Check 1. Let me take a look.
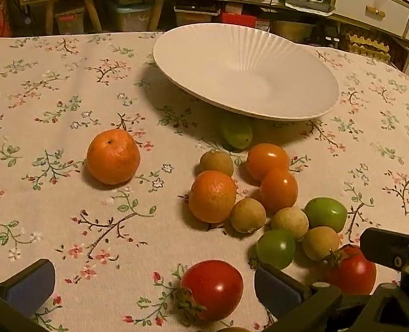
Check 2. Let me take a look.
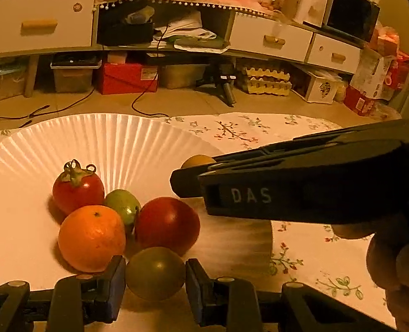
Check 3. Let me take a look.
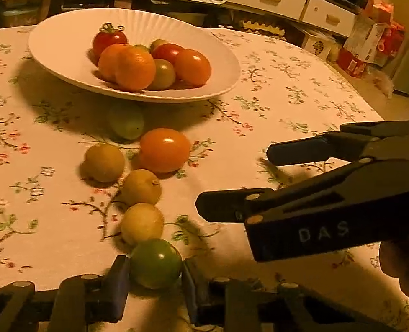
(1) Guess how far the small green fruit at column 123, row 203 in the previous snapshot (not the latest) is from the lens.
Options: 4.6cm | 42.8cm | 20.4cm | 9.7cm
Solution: 20.4cm
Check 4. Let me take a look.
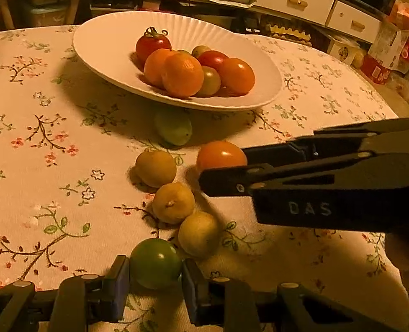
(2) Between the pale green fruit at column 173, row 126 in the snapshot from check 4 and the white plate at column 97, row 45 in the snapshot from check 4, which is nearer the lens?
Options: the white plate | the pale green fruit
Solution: the pale green fruit
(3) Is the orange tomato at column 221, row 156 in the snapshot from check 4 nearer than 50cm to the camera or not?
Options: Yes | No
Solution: Yes
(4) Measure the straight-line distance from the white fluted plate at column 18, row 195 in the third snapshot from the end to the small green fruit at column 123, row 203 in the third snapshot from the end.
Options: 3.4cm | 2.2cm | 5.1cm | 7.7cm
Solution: 7.7cm
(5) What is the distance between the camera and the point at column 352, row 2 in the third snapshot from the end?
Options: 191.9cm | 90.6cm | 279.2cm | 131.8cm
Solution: 131.8cm
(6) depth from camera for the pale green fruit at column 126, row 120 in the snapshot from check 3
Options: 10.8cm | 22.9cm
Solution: 22.9cm
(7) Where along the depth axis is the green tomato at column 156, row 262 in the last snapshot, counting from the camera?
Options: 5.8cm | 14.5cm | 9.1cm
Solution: 14.5cm
